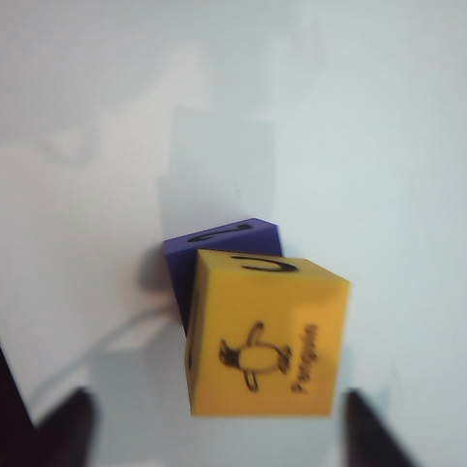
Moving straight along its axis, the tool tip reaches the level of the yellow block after 4.7 cm.
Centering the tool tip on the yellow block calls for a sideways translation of 1.0 cm to the right.
